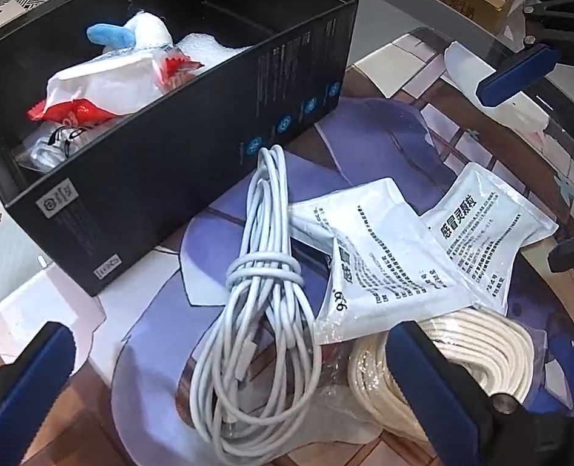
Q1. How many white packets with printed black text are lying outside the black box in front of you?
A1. Two

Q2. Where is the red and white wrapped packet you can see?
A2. In the black box

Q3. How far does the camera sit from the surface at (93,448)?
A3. 4.6 inches

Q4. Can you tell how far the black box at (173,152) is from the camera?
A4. 5.1 inches

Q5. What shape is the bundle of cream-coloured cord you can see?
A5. A rounded, oval coil

